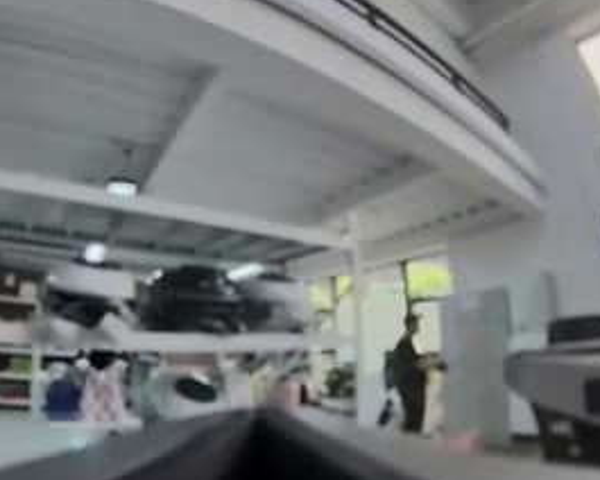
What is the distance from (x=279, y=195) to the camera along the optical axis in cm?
349.1

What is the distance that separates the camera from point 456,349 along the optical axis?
372.2 cm

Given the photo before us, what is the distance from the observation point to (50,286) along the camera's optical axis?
2.825 feet

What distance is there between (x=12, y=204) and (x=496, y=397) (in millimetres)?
4214

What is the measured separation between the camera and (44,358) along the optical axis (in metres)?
4.213

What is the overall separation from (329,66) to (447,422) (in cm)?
388.3

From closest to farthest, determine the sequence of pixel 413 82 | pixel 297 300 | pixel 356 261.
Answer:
pixel 297 300
pixel 356 261
pixel 413 82

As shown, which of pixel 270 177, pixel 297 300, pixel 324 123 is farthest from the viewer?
pixel 270 177

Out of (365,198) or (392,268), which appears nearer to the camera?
(365,198)

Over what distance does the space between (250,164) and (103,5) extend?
1.875m

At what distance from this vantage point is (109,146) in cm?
233.7

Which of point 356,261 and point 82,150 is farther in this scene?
point 82,150

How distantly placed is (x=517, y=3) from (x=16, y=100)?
569.9 cm

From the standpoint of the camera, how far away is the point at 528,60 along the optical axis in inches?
152.43

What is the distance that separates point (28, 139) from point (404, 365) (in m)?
3.921

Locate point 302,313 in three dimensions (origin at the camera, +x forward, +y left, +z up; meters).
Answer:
(1.239, -0.011, -0.271)

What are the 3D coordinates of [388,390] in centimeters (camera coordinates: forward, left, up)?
(329.9, -92.0, -152.3)

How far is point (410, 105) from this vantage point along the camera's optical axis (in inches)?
78.08

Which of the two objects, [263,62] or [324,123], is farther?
[324,123]

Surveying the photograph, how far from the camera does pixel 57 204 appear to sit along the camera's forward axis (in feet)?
2.983

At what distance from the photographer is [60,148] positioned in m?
2.257

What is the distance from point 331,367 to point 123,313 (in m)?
5.593

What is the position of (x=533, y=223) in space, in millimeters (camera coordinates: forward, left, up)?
(3687, -2744, 196)
